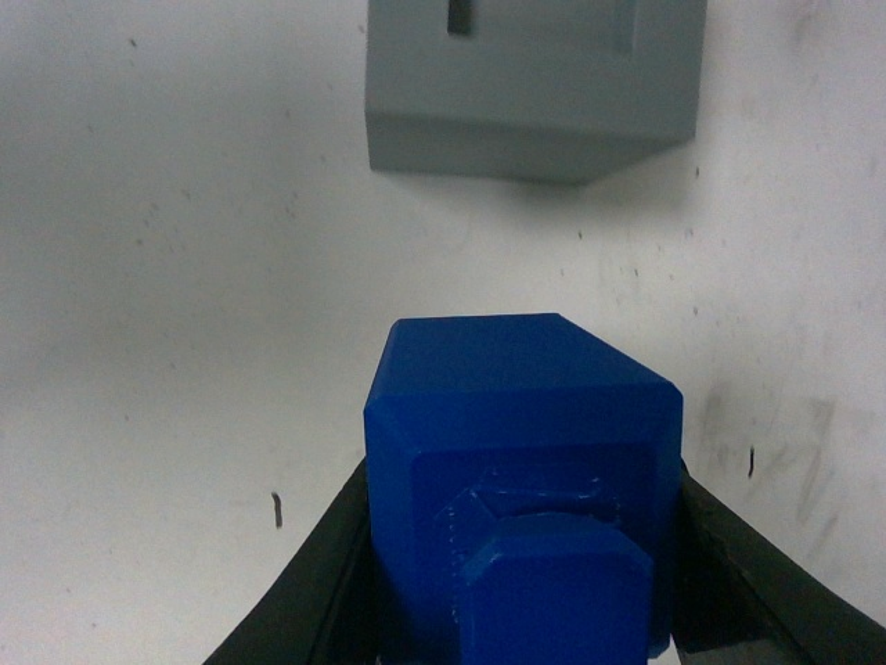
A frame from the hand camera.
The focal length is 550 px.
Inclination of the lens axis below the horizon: 81°
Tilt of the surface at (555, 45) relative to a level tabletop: 8°
